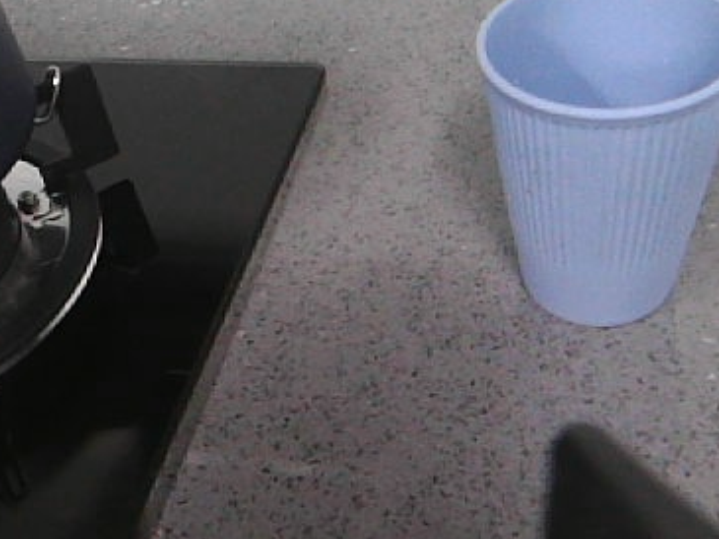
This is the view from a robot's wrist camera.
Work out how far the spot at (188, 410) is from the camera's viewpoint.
35.4 cm
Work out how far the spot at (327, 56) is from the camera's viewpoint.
50.8 cm
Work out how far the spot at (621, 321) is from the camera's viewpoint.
35.4 cm
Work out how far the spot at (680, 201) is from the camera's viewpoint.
31.0 cm
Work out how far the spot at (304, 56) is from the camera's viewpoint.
51.1 cm
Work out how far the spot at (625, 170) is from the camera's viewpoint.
29.0 cm
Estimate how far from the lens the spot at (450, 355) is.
35.7 cm
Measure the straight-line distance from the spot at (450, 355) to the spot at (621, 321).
6.3 cm
